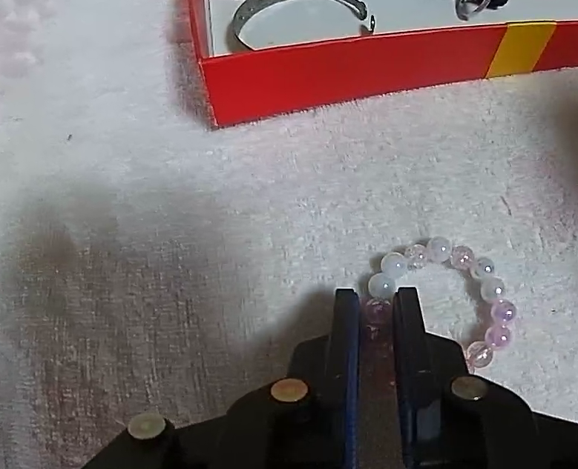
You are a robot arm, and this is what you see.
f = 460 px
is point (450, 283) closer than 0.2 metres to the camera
yep

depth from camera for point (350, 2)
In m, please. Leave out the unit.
0.190

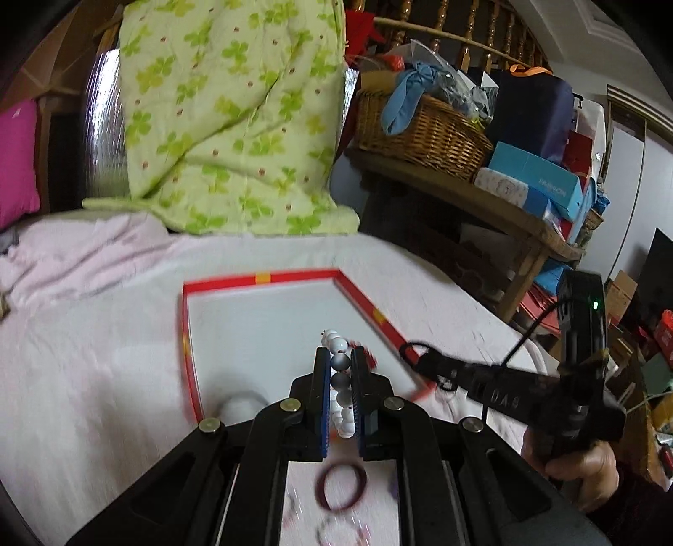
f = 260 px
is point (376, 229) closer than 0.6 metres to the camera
nope

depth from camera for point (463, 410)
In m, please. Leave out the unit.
0.280

